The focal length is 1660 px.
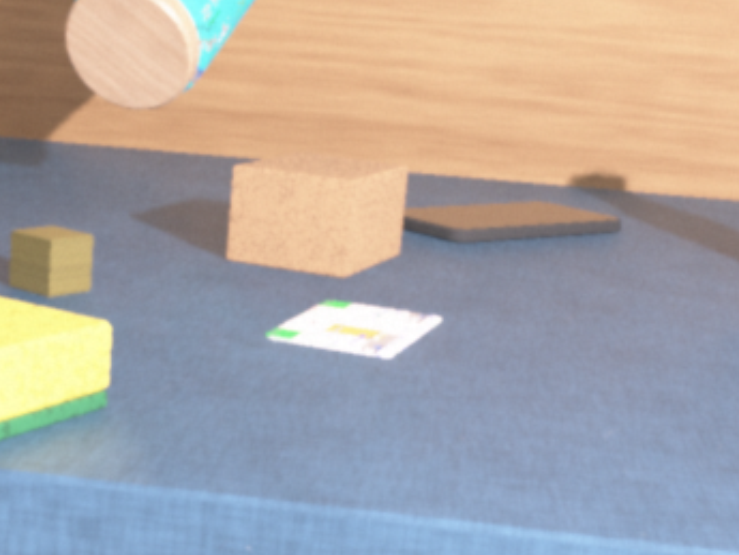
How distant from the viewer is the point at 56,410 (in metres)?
0.531

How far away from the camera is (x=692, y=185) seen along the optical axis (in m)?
1.245

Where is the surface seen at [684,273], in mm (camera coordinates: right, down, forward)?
(169, -2, 922)

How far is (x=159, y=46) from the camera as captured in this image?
912mm

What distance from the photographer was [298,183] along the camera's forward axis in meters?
0.822

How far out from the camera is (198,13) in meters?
0.916

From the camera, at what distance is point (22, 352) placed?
0.510 m

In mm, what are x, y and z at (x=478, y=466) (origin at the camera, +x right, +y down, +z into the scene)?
(35, 60, 534)

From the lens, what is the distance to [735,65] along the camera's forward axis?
1.228 metres

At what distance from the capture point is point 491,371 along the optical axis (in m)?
0.660

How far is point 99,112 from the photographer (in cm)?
125.4
